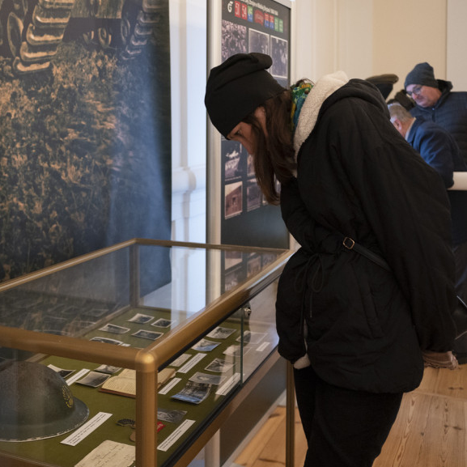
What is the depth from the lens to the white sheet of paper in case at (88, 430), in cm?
174.4
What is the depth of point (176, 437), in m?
1.790
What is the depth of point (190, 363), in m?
1.831
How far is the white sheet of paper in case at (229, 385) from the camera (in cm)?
211.9
